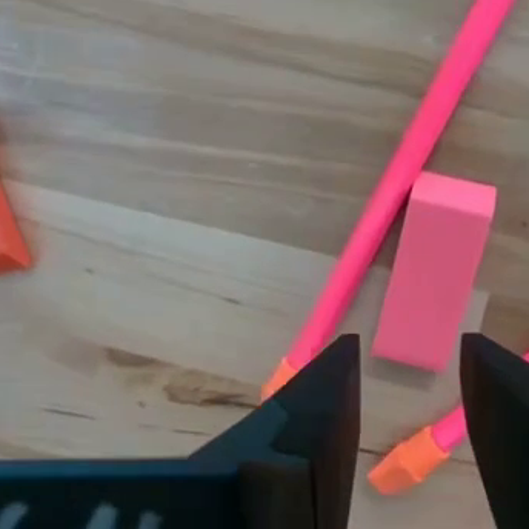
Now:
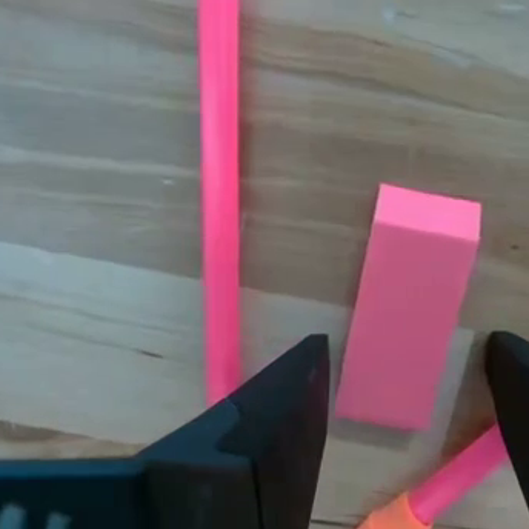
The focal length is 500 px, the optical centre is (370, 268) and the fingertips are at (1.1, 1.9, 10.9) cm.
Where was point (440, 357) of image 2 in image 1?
[459, 314]
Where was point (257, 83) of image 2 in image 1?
[325, 90]
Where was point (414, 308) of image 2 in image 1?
[440, 268]
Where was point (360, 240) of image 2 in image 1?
[399, 215]
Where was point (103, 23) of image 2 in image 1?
[215, 45]
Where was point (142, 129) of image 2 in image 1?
[238, 124]
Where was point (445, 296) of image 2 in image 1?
[463, 263]
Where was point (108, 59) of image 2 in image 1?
[217, 70]
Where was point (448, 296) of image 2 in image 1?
[466, 264]
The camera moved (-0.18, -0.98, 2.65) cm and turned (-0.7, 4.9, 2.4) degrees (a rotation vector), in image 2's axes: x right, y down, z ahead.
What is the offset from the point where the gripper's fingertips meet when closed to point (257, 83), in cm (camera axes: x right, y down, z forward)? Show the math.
Same point in image 1: (325, 90)
Lens distortion: small, but there's too little parallax to triangulate reliably
Estimated depth ≈ 9.3 cm
Right of the camera = (x - centre x) · depth / focal length = (257 - 370) · 9.3 / 500 = -2.1 cm
Down from the camera = (y - centre y) · depth / focal length = (83 - 268) · 9.3 / 500 = -3.4 cm
From the fingertips = (right, down, depth) - fingertips = (-2.1, -3.4, 9.3) - (1.1, 1.9, 10.9) = (-3.2, -5.3, -1.6) cm
Between the fingers? no
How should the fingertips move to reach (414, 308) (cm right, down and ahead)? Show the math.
Same point in image 1: (440, 268)
Lens distortion: small
With the camera's turn undone = (440, 268) rotated by (0.7, -4.9, -2.4) degrees = (397, 260)
Shift in y = 260 - 308 = -48 px
Pixels from centre = 260 - 268 = -8 px
Depth = (focal length · move down - pixels from centre · move ahead) / shift = (500 · (-0.98) - (-8) · 2.65) / (-48) = (-490 - (-21.2)) / (-48) = -468.8 / (-48) = 9.8 cm
Right of the camera = (x - centre x) · depth / focal length = (414 - 370) · 9.8 / 500 = 0.9 cm
Down from the camera = (y - centre y) · depth / focal length = (308 - 268) · 9.8 / 500 = 0.8 cm
From the fingertips = (right, down, depth) - fingertips = (0.9, 0.8, 9.8) - (1.1, 1.9, 10.9) = (-0.2, -1.1, -1.1) cm
Between the fingers? maybe
